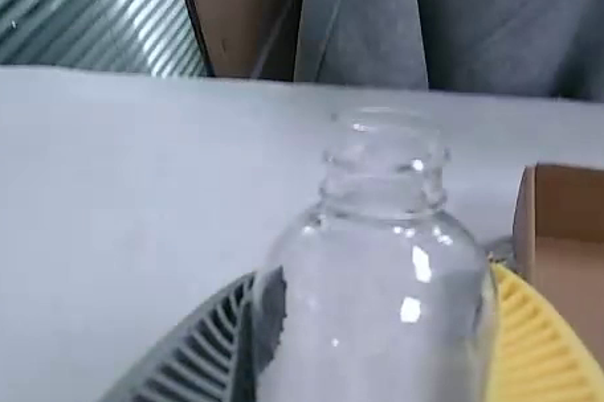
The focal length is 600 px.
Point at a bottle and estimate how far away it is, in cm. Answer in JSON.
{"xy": [371, 314], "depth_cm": 10.1}
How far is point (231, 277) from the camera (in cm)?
35.1
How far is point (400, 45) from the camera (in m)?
0.459
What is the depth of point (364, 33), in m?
0.460
